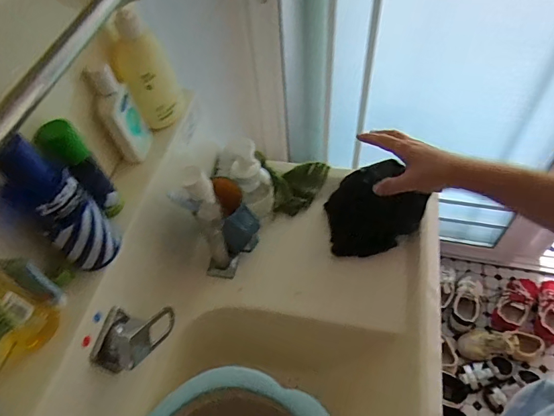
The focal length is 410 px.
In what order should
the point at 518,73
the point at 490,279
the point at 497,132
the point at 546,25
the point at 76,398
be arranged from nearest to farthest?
the point at 76,398, the point at 546,25, the point at 518,73, the point at 497,132, the point at 490,279

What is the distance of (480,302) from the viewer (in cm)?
137.9

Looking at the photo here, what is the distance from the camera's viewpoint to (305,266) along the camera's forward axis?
0.620 m

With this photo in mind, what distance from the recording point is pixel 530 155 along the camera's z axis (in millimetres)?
1147

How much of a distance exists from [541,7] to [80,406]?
1131 millimetres

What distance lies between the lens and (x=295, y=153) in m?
1.270

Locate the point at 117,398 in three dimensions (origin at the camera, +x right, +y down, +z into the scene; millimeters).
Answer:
(-242, 289, 621)

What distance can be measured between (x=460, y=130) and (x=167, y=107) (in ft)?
3.027

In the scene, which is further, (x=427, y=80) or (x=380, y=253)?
(x=427, y=80)

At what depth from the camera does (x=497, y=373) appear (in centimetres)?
123.1

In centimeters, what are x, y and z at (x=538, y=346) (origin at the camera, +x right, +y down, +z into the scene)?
(79.6, 42.2, 125.1)

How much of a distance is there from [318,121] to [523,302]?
0.910 m

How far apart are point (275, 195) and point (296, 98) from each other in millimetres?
566

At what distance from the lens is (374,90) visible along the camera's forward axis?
1.130 meters

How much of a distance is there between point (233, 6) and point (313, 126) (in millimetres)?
412

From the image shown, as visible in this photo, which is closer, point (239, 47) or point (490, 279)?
point (239, 47)

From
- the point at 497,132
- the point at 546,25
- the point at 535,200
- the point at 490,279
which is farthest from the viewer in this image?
the point at 490,279

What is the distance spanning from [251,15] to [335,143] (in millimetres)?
455

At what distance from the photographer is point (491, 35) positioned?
3.116 feet

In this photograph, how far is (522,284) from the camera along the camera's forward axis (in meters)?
1.421

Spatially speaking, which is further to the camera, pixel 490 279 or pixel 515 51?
pixel 490 279

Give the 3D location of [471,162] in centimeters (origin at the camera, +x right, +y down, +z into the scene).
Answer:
(21.7, -5.1, 45.9)

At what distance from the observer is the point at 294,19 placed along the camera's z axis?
96.2cm
